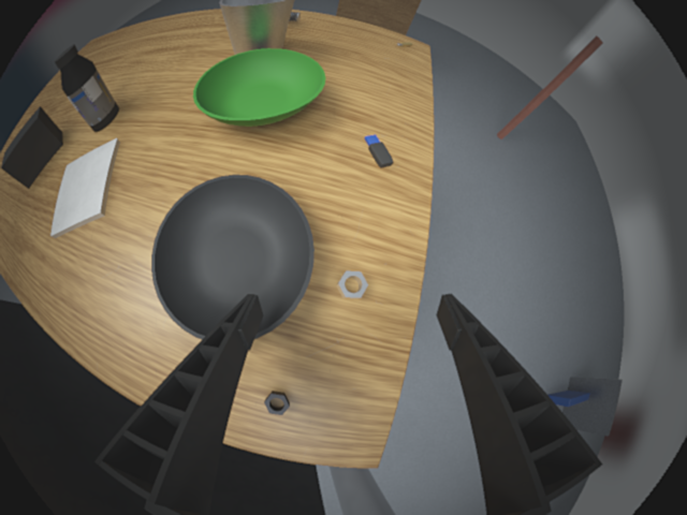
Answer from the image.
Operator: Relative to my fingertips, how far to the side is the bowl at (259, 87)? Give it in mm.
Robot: For the bowl at (259, 87): 103 mm left.
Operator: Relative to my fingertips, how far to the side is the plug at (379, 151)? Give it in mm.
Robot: For the plug at (379, 151): 28 mm right.
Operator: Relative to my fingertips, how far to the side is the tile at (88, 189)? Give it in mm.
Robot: For the tile at (88, 189): 276 mm left.
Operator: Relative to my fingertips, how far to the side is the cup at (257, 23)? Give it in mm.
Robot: For the cup at (257, 23): 101 mm left.
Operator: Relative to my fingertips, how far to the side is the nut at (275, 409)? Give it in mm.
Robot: For the nut at (275, 409): 52 mm left.
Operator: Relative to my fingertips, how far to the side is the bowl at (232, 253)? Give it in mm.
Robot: For the bowl at (232, 253): 88 mm left.
